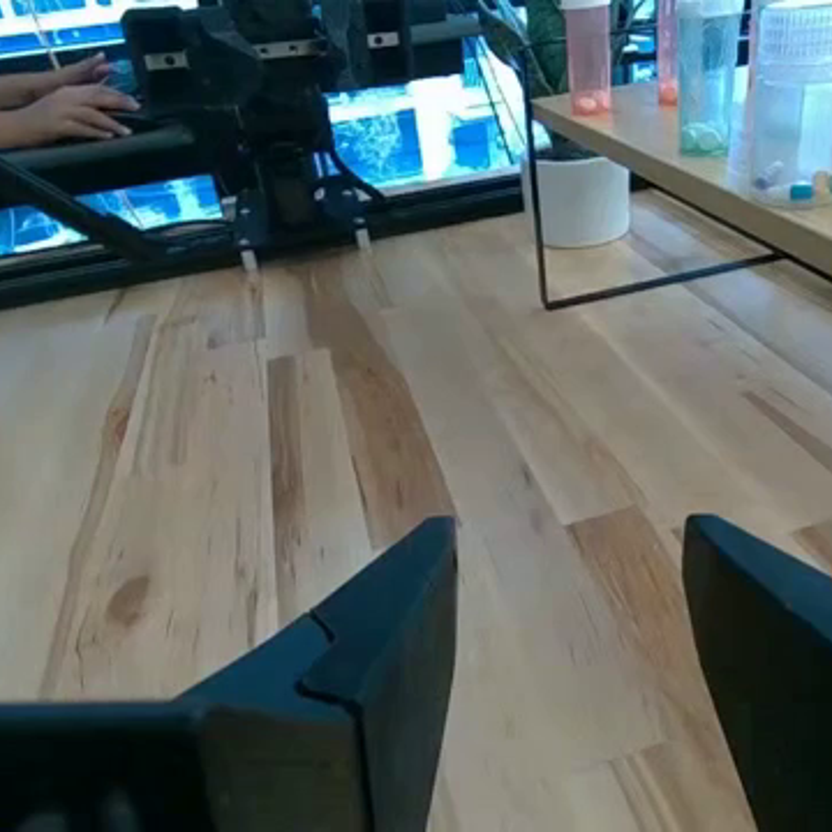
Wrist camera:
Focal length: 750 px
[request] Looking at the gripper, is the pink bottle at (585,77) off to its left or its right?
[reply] Right.
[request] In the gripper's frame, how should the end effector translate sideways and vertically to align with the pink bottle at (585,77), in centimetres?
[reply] 3.1cm to the right, 8.8cm up.
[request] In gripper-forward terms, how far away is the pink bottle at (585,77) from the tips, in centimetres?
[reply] 37.1cm.
